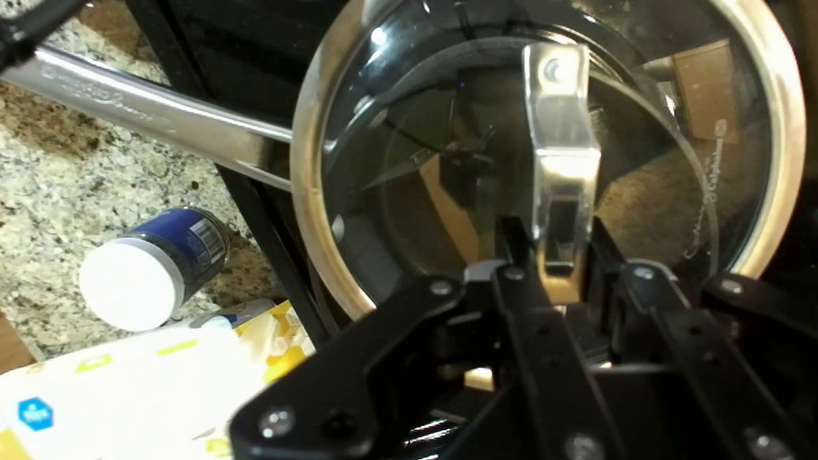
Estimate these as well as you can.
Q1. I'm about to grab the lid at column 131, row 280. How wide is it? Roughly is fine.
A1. ~6 centimetres

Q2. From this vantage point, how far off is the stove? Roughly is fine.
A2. ~32 centimetres

